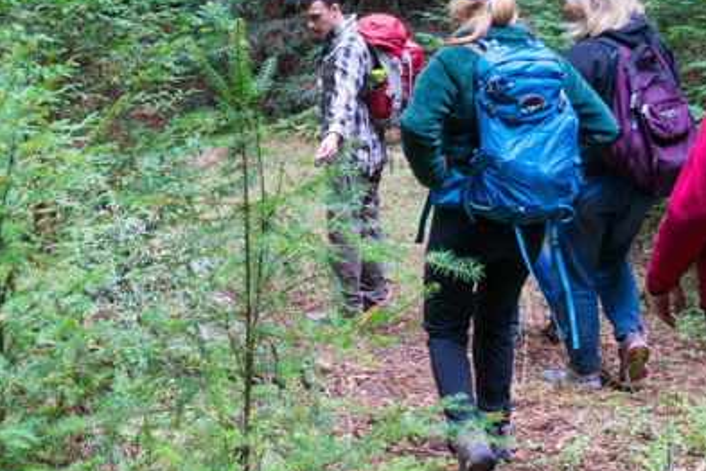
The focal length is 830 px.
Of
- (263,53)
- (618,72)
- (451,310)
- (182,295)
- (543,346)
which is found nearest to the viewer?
(182,295)

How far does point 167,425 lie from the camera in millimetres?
2198

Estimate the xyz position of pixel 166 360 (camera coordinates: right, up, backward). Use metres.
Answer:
(-0.51, -0.34, -2.20)

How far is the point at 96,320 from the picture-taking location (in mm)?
2502

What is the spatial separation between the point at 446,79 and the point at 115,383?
196 centimetres

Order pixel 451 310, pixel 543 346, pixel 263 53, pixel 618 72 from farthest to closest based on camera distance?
pixel 263 53 → pixel 543 346 → pixel 618 72 → pixel 451 310

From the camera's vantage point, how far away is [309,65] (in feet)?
43.3

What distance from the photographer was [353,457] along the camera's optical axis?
2187mm

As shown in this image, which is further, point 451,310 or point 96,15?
point 96,15

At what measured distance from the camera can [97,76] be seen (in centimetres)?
534

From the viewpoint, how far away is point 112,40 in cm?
540

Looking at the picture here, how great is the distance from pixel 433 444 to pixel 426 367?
4.07 feet

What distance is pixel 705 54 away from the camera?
7152 millimetres

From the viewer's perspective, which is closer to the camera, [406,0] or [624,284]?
[624,284]

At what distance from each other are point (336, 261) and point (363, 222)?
0.21 m

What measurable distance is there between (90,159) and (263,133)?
74cm

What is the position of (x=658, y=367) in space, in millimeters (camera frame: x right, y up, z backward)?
(1910, -834, -5536)

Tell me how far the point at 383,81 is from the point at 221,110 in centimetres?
321

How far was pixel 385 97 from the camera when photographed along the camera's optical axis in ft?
17.5

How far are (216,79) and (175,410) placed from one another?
0.86m

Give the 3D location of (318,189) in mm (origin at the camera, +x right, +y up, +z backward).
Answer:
(-94, 121, -2192)

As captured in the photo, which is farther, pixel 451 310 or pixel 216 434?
pixel 451 310

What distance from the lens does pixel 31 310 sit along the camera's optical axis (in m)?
2.13
